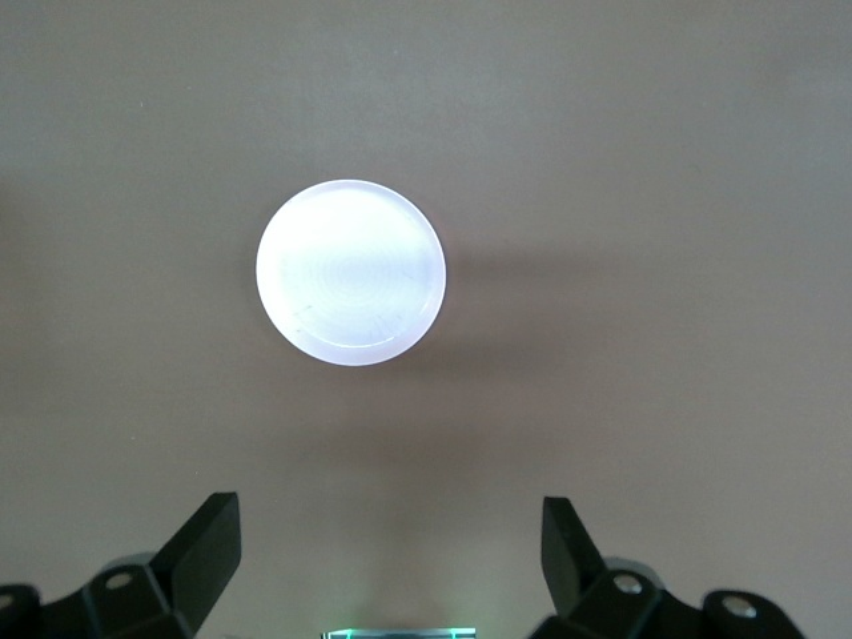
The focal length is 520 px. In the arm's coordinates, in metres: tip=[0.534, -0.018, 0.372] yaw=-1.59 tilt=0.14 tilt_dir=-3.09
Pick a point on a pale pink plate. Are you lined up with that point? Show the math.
Pale pink plate: at (352, 272)
Spot straight below the gripper: (411, 289)
Offset right in the image ≈ -0.059 m
Offset up in the image ≈ 0.019 m
Image right, in the arm's axes = (cos(yaw), sin(yaw)) = (cos(-1.59), sin(-1.59)) = (-0.019, -1.000)
Image up, in the arm's axes = (-sin(yaw), cos(yaw)) = (1.000, -0.019)
Move = offset right × image right + offset up × image up = -0.059 × (-0.019, -1.000) + 0.019 × (1.000, -0.019) = (0.020, 0.059) m
Goal = tip + move = (0.534, -0.018) + (0.020, 0.059) = (0.554, 0.041) m
Distance to move = √(0.020² + 0.059²) = 0.062 m
Lined up (within 0.02 m)? 0.062 ≥ 0.02, so no
